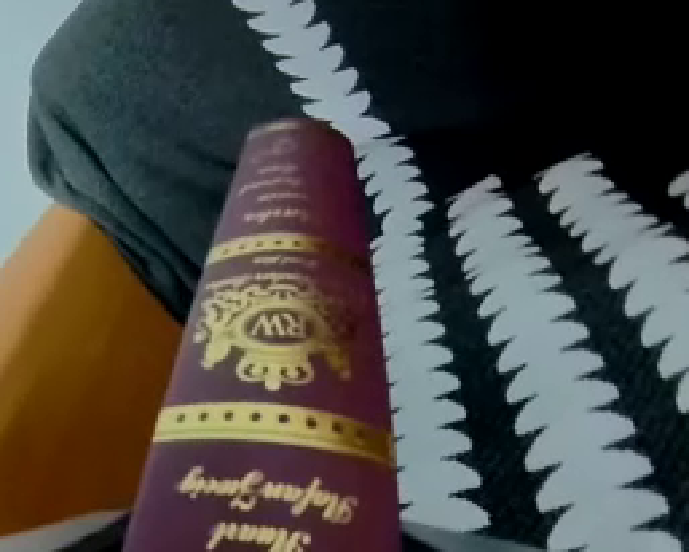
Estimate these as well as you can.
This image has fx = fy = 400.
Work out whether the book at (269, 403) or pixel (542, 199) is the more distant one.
pixel (542, 199)
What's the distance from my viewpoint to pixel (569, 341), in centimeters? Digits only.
18.0
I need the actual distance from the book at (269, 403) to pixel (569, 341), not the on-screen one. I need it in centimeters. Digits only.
15.4
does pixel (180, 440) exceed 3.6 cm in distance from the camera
yes
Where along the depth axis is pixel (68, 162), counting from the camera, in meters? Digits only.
0.290
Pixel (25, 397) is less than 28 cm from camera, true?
yes
